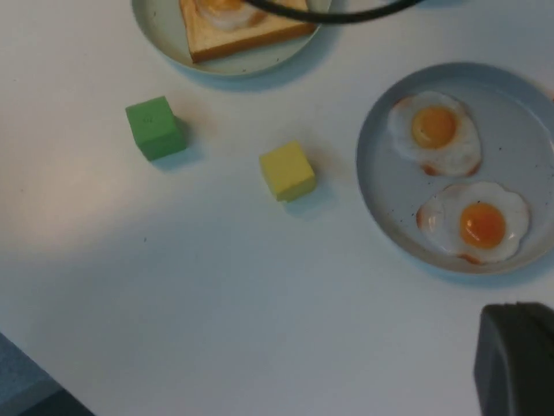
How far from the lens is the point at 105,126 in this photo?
476 mm

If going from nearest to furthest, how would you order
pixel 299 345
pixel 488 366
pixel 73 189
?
1. pixel 488 366
2. pixel 299 345
3. pixel 73 189

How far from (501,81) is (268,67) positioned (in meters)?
0.20

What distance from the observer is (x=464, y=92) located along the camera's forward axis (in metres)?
0.46

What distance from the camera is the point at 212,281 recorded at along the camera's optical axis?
42.9 cm

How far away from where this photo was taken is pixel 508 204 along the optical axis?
42.7cm

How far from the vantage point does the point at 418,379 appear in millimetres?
396

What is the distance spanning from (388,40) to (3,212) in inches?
14.64

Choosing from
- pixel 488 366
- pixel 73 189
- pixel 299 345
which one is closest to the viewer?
pixel 488 366

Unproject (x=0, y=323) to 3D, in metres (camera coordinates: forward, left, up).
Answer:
(0.429, 0.219, -0.092)

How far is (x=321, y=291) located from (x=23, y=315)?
238 millimetres

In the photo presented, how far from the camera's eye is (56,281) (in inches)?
17.16

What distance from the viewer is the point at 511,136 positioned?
0.45 meters

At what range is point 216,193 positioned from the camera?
45.1 cm

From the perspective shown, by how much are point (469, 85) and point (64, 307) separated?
0.39 metres

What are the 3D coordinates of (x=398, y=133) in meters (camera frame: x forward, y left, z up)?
(0.448, -0.105, 0.064)

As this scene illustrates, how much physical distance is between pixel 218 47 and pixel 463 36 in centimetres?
22.7

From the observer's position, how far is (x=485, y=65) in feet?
1.47

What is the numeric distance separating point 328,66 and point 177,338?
0.27m

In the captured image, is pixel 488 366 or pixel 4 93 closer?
pixel 488 366

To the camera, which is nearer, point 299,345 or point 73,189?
point 299,345

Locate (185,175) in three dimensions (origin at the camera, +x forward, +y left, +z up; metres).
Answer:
(0.458, 0.079, 0.028)

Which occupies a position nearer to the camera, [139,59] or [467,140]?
[467,140]
